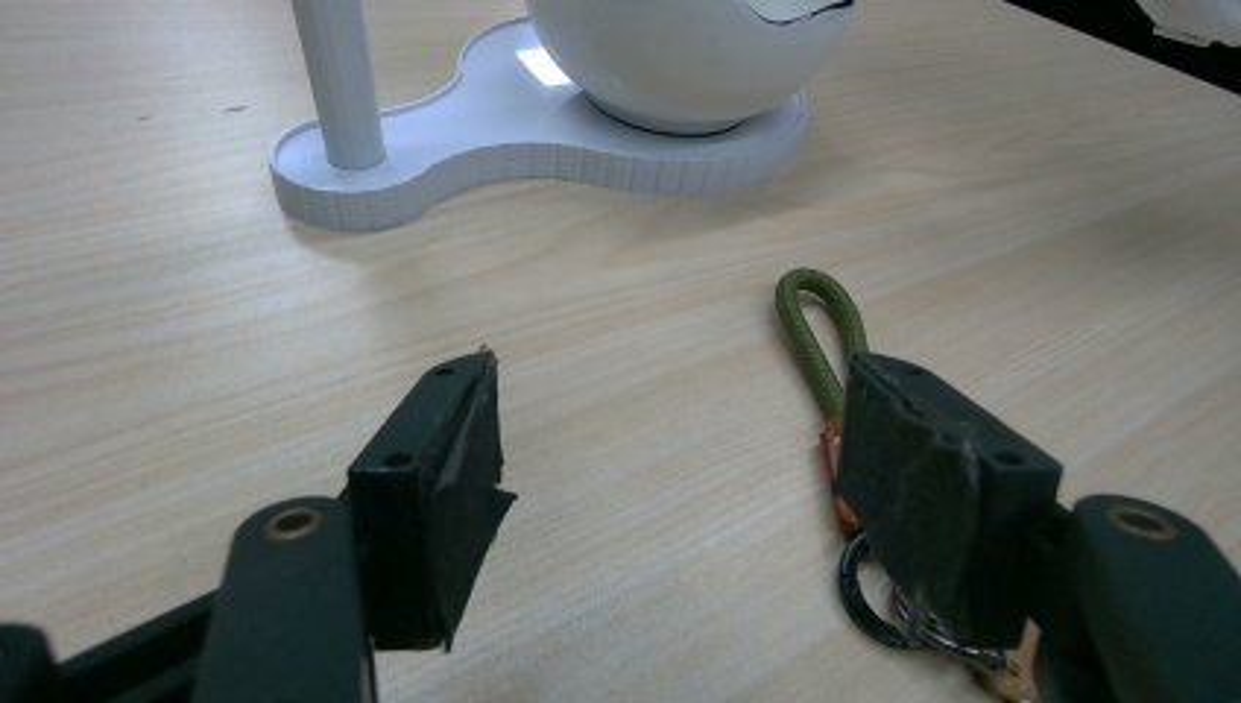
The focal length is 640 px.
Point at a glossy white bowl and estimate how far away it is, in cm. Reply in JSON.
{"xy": [683, 65], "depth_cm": 22.4}
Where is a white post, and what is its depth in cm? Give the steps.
Position in the image: (335, 51)
Edges: (314, 88), (374, 74)
Apparent span = sqrt((374 - 314)^2 + (88 - 74)^2) = 62 px
Actual span: about 1.9 cm
Depth = focal length * actual span / apparent span = 640 * 1.9 / 62 = 19.6 cm
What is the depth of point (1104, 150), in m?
0.349
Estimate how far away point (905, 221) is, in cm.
26.7
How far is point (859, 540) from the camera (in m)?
0.150
